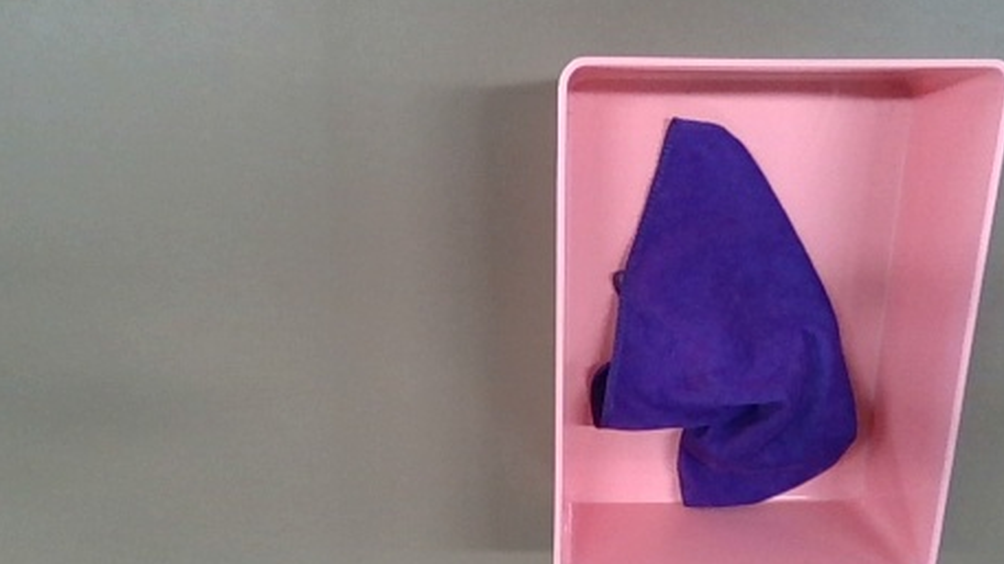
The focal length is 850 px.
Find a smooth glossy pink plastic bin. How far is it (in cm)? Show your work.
Position in the image: (877, 152)
Opposite edges: (559, 324), (972, 328)
Apparent size = sqrt((972 - 559)**2 + (328 - 324)**2) = 413 px
True size ~ 25.4 cm
Distance = focal length * true size / apparent size = 850 * 25.4 / 413 = 52.3 cm
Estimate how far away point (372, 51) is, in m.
0.531
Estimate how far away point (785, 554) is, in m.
0.566
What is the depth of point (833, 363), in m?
0.546
